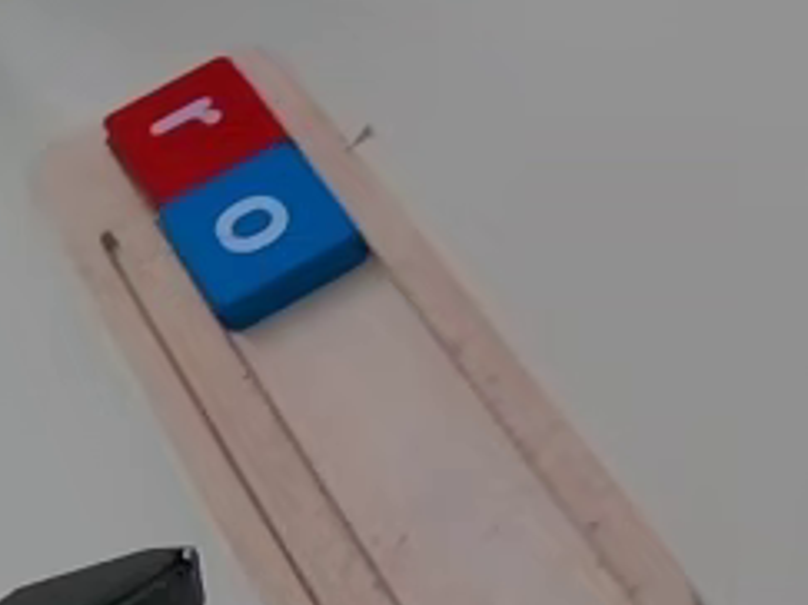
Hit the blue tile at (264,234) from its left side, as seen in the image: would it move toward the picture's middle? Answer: Yes.
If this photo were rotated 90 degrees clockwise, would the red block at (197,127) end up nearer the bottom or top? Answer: Top.
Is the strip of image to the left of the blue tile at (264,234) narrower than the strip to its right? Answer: Yes.
